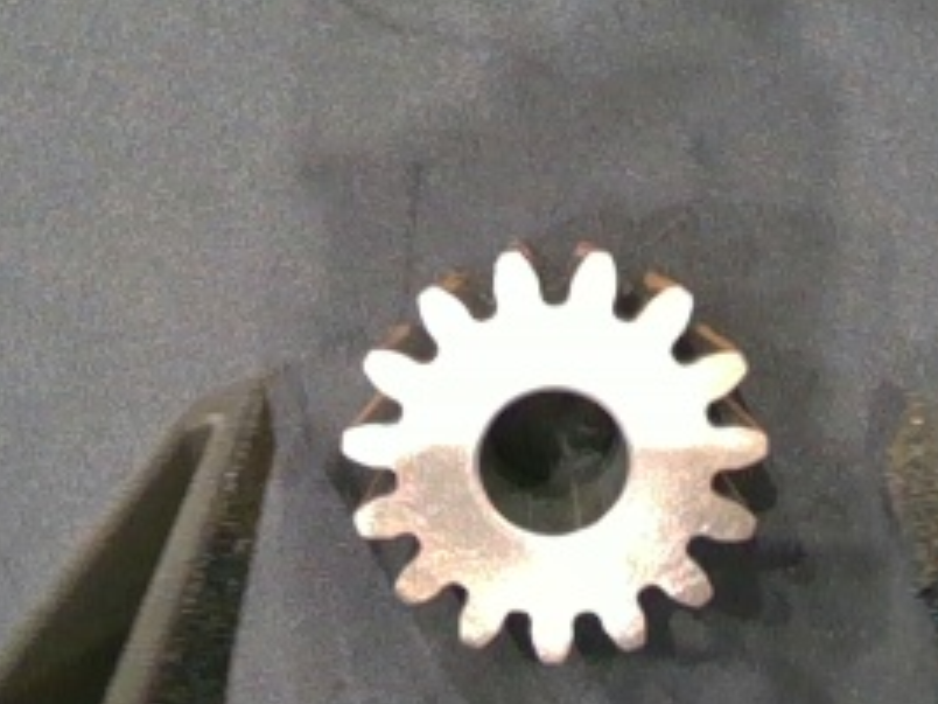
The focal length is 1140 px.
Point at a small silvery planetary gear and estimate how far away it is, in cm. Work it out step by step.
Position in the image: (551, 439)
Edges: (461, 588), (671, 281)
Span in pixels = √((671 − 461)² + (588 − 281)²) = 372 px
Actual span ≈ 3.8 cm
Distance = focal length × actual span / span in pixels = 1140 × 3.8 / 372 = 11.6 cm
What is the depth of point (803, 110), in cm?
12.9
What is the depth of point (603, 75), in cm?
12.9
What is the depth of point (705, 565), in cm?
14.0
